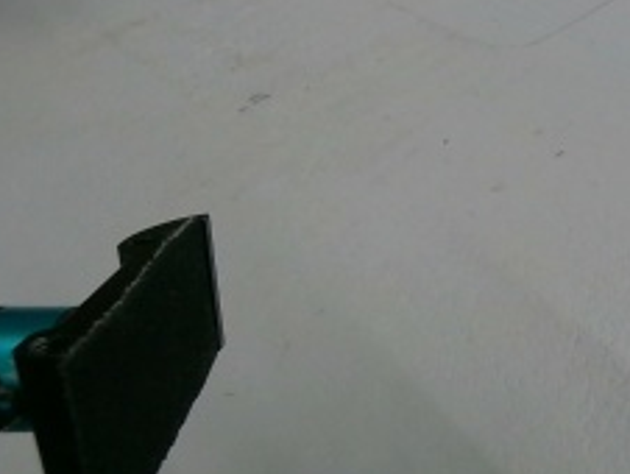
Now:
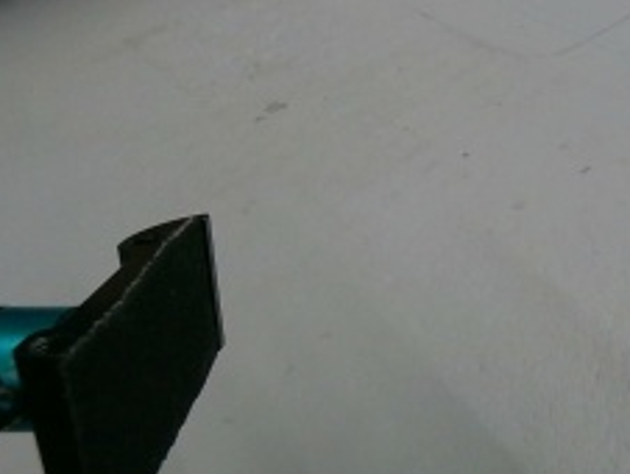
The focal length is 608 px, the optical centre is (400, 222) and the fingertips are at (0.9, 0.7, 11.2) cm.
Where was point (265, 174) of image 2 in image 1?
[252, 163]
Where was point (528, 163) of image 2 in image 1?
[505, 148]
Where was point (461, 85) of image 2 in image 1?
[438, 74]
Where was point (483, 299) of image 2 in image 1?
[467, 278]
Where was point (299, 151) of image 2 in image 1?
[284, 140]
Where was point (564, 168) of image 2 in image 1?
[539, 152]
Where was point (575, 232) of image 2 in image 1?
[551, 212]
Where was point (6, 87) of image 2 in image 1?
out of view
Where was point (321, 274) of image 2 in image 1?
[312, 258]
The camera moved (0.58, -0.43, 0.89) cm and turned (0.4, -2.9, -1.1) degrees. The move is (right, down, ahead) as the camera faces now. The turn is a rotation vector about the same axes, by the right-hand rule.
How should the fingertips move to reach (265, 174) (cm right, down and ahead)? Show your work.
Same point in image 1: (252, 163)
Lens distortion: small
Without the rotation = (252, 163) rotated by (-0.4, 2.9, 1.1) degrees = (285, 165)
Disparity in x = 285 - 265 = 20 px
Pixels from centre = 285 - 400 = -115 px
Depth = (focal length * move right - pixels from centre * move ahead) / disparity = (608 * 0.58 - (-115) * 0.89) / 20 = (352.64 - (-102.35)) / 20 = 454.99 / 20 = 22.7 cm
Right of the camera = (x - centre x) * depth / focal length = (265 - 400) * 22.7 / 608 = -5.0 cm
Down from the camera = (y - centre y) * depth / focal length = (174 - 222) * 22.7 / 608 = -1.8 cm
From the fingertips = (right, down, depth) - fingertips = (-5.0, -1.8, 22.7) - (0.9, 0.7, 11.2) = (-5.9, -2.5, 11.5) cm
Between the fingers? no
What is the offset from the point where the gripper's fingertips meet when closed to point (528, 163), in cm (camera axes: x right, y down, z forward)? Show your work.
Same point in image 1: (505, 148)
Lens distortion: small
Without the rotation = (505, 148) rotated by (-0.4, 2.9, 1.1) degrees = (538, 154)
Disparity in x = 538 - 528 = 10 px
Pixels from centre = 538 - 400 = 138 px
Depth = (focal length * move right - pixels from centre * move ahead) / disparity = (608 * 0.58 - 138 * 0.89) / 10 = (352.64 - 122.82) / 10 = 229.82 / 10 = 23.0 cm
Right of the camera = (x - centre x) * depth / focal length = (528 - 400) * 23.0 / 608 = 4.8 cm
Down from the camera = (y - centre y) * depth / focal length = (163 - 222) * 23.0 / 608 = -2.2 cm
From the fingertips = (right, down, depth) - fingertips = (4.8, -2.2, 23.0) - (0.9, 0.7, 11.2) = (3.9, -2.9, 11.8) cm
Between the fingers? no
